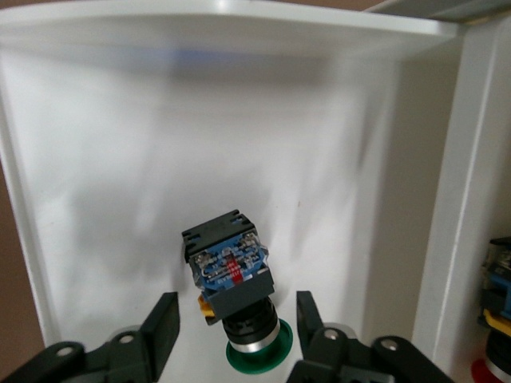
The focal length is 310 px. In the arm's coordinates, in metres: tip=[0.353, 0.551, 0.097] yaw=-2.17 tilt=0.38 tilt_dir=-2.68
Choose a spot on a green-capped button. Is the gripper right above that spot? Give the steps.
Green-capped button: at (237, 296)
Going straight down, the gripper lands at: (237, 305)
Error right in the image: about -0.002 m
Error up in the image: about 0.013 m
Image right, in the arm's axes = (cos(yaw), sin(yaw)) = (cos(-2.17), sin(-2.17)) = (-0.564, -0.826)
Image up, in the arm's axes = (-sin(yaw), cos(yaw)) = (0.826, -0.564)
Move = error right * image right + error up * image up = -0.002 * (-0.564, -0.826) + 0.013 * (0.826, -0.564) = (0.012, -0.006) m
Target = tip + move = (0.353, 0.551) + (0.012, -0.006) = (0.365, 0.545) m
Length of the move = sqrt(0.012^2 + (-0.006)^2) = 0.013 m
Lined up (within 0.02 m)? 0.013 < 0.02, so yes
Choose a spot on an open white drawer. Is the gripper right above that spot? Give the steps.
Open white drawer: at (104, 159)
Going straight down, the gripper lands at: (237, 305)
Error right in the image: about -0.056 m
Error up in the image: about 0.080 m
Image right, in the arm's axes = (cos(yaw), sin(yaw)) = (cos(-2.17), sin(-2.17)) = (-0.564, -0.826)
Image up, in the arm's axes = (-sin(yaw), cos(yaw)) = (0.826, -0.564)
Move = error right * image right + error up * image up = -0.056 * (-0.564, -0.826) + 0.080 * (0.826, -0.564) = (0.098, 0.001) m
Target = tip + move = (0.353, 0.551) + (0.098, 0.001) = (0.451, 0.552) m
Length of the move = sqrt(0.098^2 + 0.001^2) = 0.098 m
Lined up (within 0.02 m)? 0.098 >= 0.02, so no
